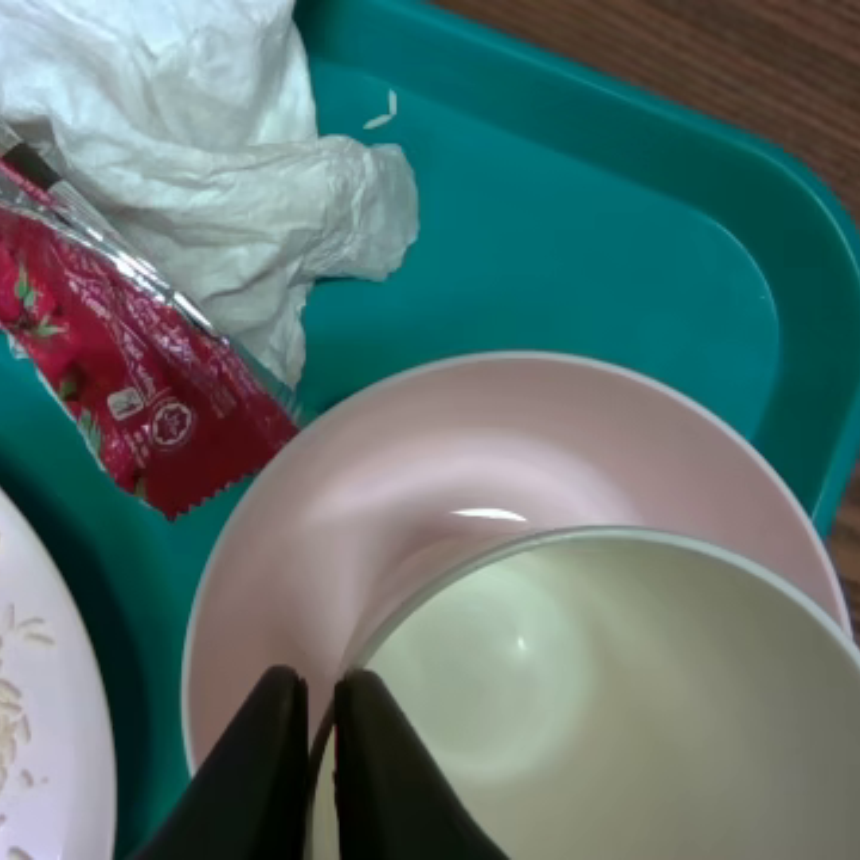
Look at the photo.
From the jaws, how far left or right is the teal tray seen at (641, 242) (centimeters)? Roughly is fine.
The lateral move that lines the hand up with the teal tray seen at (641, 242) is 8 centimeters to the right.

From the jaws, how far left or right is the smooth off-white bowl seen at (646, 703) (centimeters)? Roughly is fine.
The lateral move that lines the hand up with the smooth off-white bowl seen at (646, 703) is 5 centimeters to the right.

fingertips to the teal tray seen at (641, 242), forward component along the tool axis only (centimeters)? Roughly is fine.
The along-axis distance from the fingertips to the teal tray seen at (641, 242) works out to 12 centimeters.

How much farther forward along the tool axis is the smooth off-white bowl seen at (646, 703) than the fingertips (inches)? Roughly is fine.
The axial distance from the jaws to the smooth off-white bowl seen at (646, 703) is 1 inch.

